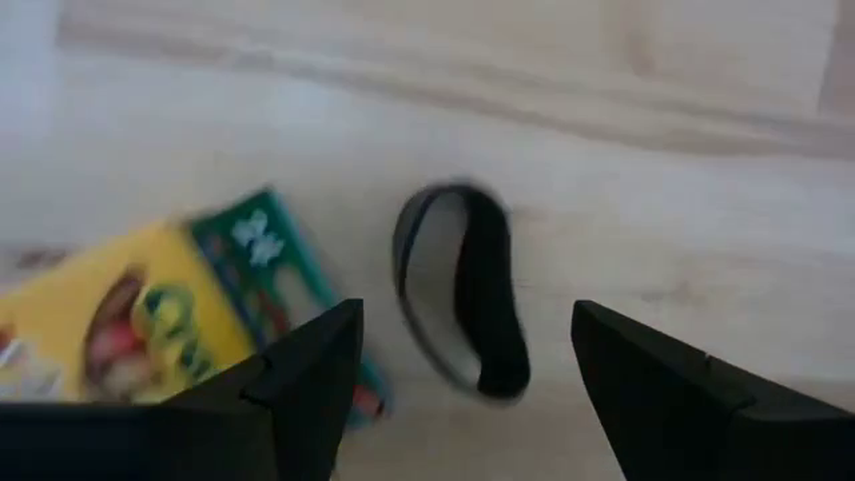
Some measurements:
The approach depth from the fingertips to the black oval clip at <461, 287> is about 0.016 meters.
